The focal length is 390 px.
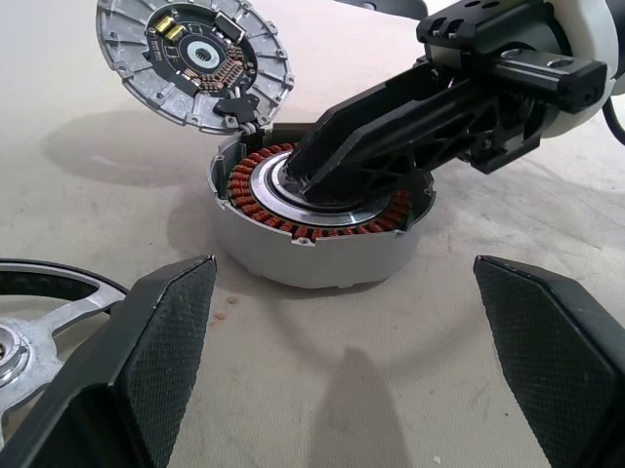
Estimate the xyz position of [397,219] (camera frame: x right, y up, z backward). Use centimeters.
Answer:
(3.3, 0.7, -14.4)

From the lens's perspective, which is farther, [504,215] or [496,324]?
[504,215]

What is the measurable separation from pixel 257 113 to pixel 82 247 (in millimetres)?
88

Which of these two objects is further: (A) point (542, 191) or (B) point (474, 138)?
(A) point (542, 191)

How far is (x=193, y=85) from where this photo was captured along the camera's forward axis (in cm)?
15.3

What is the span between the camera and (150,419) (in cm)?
6.3

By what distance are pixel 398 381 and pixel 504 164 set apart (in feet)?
0.291

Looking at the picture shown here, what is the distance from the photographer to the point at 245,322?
13.4 cm

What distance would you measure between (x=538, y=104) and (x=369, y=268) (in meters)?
0.080

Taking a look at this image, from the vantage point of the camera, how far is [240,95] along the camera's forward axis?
0.162m

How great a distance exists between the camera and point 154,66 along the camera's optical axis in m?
0.146

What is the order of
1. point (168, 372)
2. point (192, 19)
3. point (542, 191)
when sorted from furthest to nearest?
1. point (542, 191)
2. point (192, 19)
3. point (168, 372)

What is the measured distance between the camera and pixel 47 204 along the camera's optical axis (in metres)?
0.166

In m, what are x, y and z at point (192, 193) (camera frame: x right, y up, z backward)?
(-0.055, 0.021, -0.183)

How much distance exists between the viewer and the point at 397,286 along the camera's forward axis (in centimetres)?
15.4

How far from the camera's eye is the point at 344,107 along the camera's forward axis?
149mm

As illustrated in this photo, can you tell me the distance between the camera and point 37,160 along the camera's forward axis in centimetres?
18.8

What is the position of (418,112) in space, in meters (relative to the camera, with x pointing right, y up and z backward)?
(0.035, 0.040, -0.122)

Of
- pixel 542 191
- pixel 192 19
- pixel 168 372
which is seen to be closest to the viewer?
pixel 168 372

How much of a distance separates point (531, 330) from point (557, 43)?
0.104 metres

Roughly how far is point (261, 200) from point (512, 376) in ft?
0.305

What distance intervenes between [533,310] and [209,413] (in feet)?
0.284
